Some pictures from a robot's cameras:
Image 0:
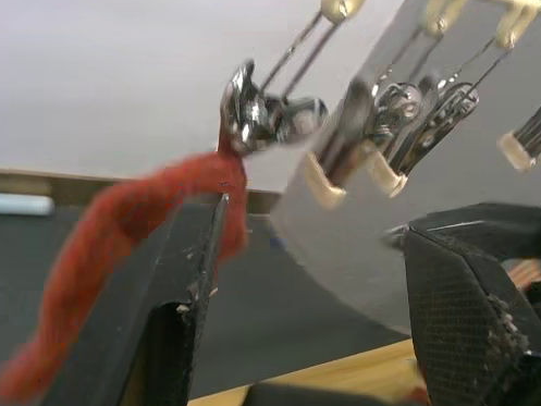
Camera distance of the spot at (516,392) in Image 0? 0.062 meters.
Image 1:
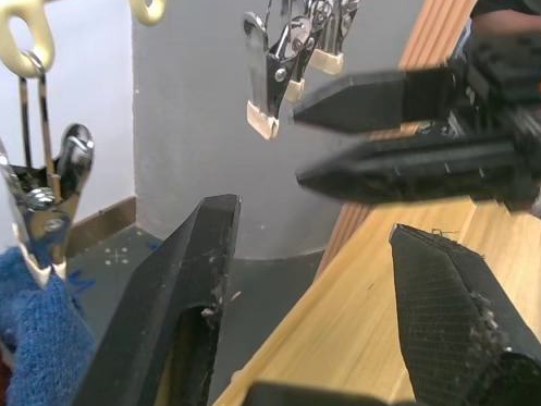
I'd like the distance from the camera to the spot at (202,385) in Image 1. 0.069 meters.
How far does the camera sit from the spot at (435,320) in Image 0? 0.082 meters.
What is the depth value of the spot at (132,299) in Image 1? 0.067 meters.
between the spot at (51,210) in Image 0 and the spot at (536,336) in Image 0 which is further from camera The spot at (51,210) in Image 0.
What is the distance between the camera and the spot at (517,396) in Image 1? 0.061 meters.
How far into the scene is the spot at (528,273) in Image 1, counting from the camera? 0.444 meters.
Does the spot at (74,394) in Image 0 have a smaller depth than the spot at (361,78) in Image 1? Yes.
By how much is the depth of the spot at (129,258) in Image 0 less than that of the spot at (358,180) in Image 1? 0.064 meters.
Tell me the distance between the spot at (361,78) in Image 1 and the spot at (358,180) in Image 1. 0.061 meters.
